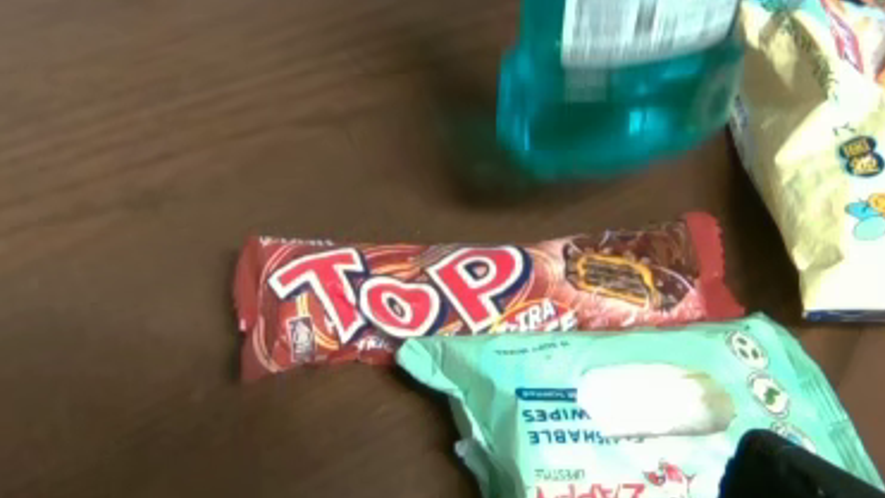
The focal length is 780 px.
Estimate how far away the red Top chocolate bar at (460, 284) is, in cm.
27.2
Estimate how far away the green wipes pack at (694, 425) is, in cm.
22.3
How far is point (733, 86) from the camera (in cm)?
25.7
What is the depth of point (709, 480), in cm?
20.7
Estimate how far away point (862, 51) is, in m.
0.31
